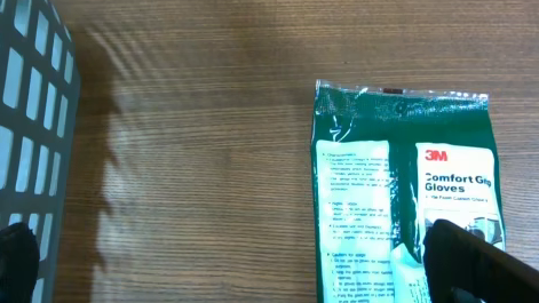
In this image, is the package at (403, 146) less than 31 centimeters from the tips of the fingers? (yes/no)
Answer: Yes.
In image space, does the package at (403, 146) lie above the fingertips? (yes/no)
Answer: Yes.
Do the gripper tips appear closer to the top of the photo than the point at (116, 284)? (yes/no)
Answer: Yes.
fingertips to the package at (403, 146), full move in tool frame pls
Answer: 12.3 centimeters to the right / 6.8 centimeters down / 15.8 centimeters forward.
